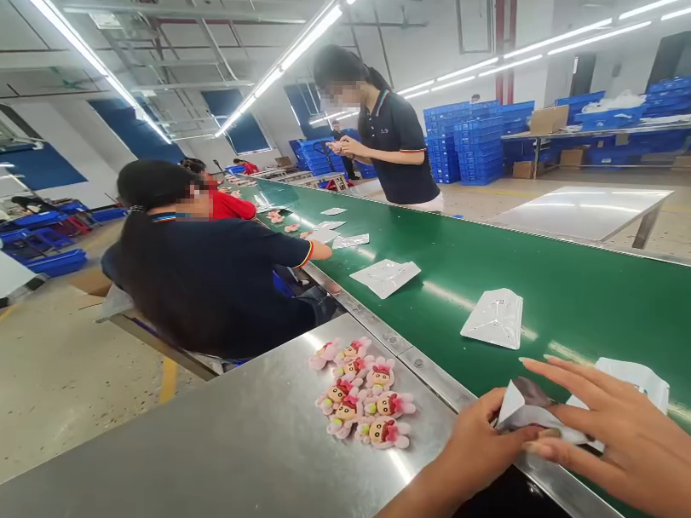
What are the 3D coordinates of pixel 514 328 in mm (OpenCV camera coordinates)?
(307, 169, 437)

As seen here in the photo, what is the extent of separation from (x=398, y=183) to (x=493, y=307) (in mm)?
952

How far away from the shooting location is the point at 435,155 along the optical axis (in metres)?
3.647

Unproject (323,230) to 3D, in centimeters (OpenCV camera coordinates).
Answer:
(-8.4, -16.8, 122.9)

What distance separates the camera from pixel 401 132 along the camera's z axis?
3.348 ft

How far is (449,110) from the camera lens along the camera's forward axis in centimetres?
314.5

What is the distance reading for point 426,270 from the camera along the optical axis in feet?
4.118

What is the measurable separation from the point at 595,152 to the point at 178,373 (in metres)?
5.312

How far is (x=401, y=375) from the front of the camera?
445mm

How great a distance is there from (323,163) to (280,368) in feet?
15.582

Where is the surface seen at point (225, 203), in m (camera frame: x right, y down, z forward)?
(-0.599, -0.385, 1.557)

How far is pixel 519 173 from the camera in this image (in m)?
3.442

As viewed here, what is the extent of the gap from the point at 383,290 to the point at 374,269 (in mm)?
113

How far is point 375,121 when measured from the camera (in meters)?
1.092

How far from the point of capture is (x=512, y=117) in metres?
3.237

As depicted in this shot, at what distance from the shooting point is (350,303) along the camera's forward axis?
0.685m

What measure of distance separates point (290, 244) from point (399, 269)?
326 millimetres

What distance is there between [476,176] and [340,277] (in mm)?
3547
